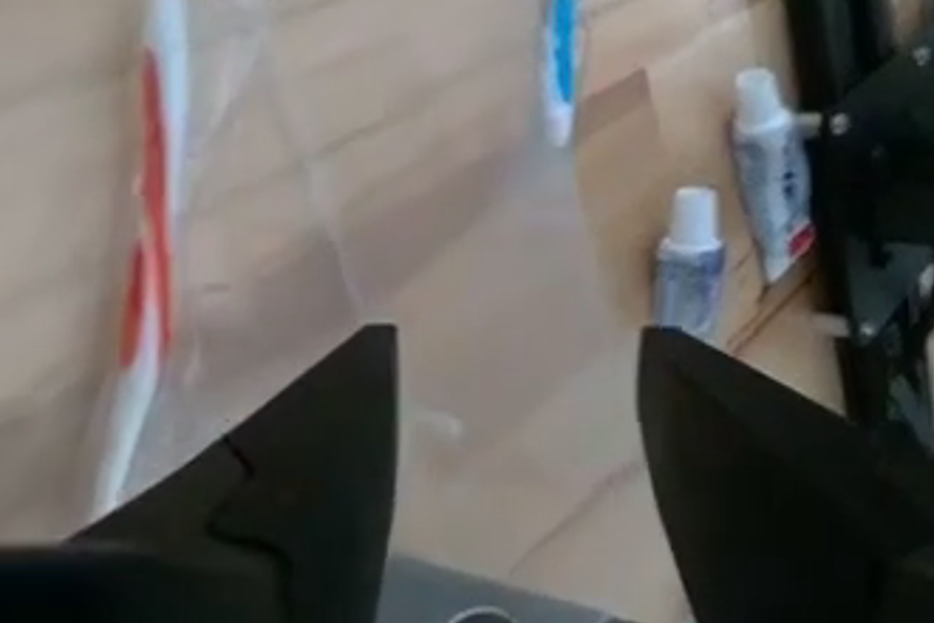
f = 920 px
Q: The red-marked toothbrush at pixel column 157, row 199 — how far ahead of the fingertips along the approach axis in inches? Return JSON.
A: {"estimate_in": 4.2}
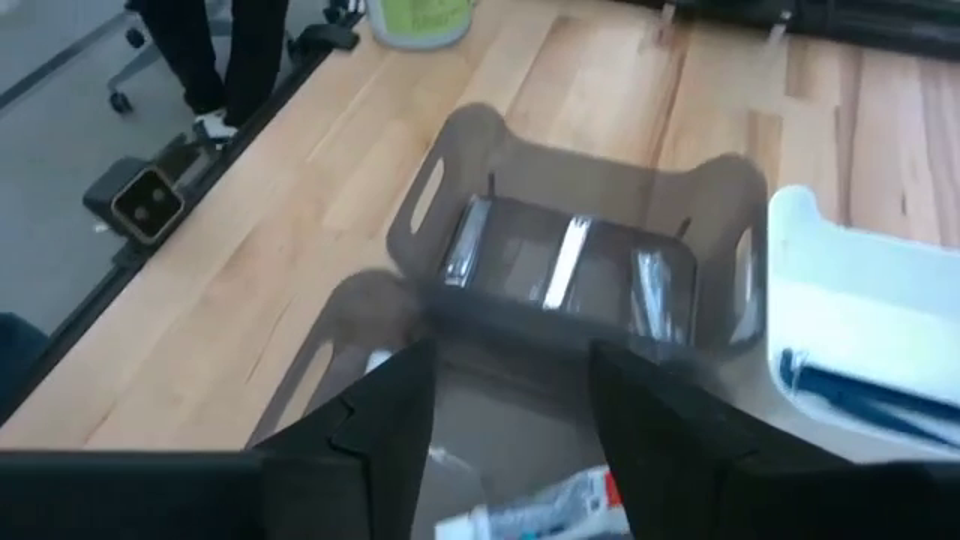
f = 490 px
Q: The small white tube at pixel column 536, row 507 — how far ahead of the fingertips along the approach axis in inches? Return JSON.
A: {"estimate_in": 3.7}
